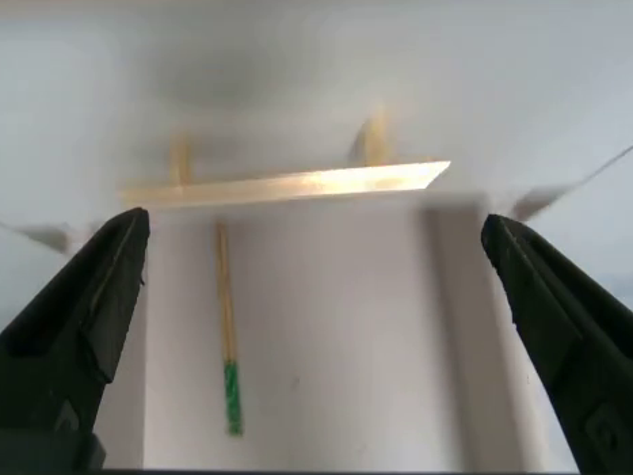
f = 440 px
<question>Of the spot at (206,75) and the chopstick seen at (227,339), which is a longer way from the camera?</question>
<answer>That would be the chopstick seen at (227,339).</answer>
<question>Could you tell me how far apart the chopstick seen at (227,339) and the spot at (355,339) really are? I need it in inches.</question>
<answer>I get 5.5 in.</answer>
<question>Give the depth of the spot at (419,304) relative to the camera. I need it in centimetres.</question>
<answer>Estimated at 49.2 cm.</answer>
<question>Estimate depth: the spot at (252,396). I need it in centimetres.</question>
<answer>It's 47.6 cm away.</answer>
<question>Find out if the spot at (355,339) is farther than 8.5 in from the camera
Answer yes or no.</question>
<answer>Yes</answer>
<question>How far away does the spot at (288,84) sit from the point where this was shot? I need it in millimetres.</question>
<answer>Its depth is about 172 mm.</answer>
